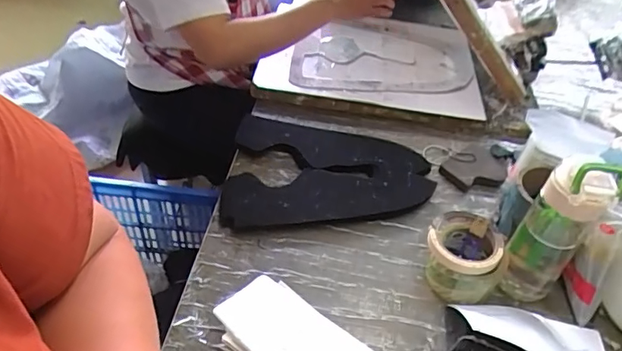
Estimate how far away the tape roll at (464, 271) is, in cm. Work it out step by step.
Endpoints: (463, 211), (463, 304)
Real span ≈ 12.4 cm
Span in the image = 304 − 211 = 93 px
Focal length ≈ 490 px
Depth = focal length × real span / span in the image = 490 × 12.4 / 93 = 65.3 cm
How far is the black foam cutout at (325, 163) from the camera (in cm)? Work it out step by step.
Endpoints: (238, 146), (437, 184)
Real span ≈ 32.8 cm
Span in the image = √((437 − 238)² + (184 − 146)²) = 203 px
Depth = focal length × real span / span in the image = 490 × 32.8 / 203 = 79.2 cm
